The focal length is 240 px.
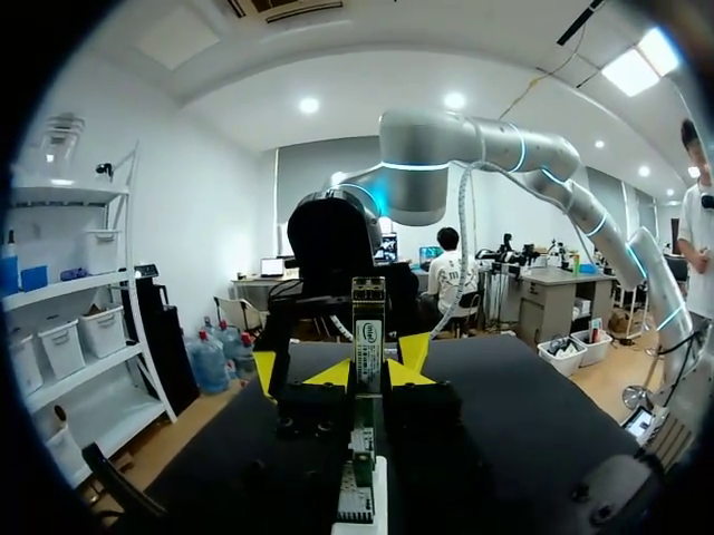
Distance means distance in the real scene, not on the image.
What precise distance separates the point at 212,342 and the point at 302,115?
2428mm

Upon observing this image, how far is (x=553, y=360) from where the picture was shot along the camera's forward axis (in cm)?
121.8

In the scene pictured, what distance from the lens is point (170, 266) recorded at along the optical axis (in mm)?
1502

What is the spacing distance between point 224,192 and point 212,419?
270.2 cm

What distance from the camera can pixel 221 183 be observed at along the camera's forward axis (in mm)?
2187

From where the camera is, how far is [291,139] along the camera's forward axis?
273.3 cm

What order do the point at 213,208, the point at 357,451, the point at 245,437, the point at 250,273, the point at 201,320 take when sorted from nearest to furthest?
the point at 357,451
the point at 245,437
the point at 201,320
the point at 213,208
the point at 250,273

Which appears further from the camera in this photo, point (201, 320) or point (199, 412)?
point (201, 320)

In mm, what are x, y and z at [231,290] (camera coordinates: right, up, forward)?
(-1610, -211, 2432)

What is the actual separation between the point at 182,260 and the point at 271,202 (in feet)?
5.66

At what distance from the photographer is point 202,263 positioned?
1940 millimetres

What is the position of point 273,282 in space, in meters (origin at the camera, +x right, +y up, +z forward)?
(-1.021, -0.109, 2.403)

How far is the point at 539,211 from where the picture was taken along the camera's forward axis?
2.63 m

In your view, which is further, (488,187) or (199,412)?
(488,187)

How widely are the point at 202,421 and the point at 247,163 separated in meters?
3.03

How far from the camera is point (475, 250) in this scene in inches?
112.33

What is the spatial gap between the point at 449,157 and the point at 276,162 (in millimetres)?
3457

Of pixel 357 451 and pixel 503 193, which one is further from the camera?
pixel 503 193

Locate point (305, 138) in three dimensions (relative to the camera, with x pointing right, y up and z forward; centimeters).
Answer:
(-85.9, 182.7, 275.1)

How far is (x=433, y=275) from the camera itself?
204.5 centimetres

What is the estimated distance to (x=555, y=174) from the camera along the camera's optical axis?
0.36 meters

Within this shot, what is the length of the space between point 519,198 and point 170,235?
4087 mm

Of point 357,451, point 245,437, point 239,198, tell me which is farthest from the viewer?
point 239,198
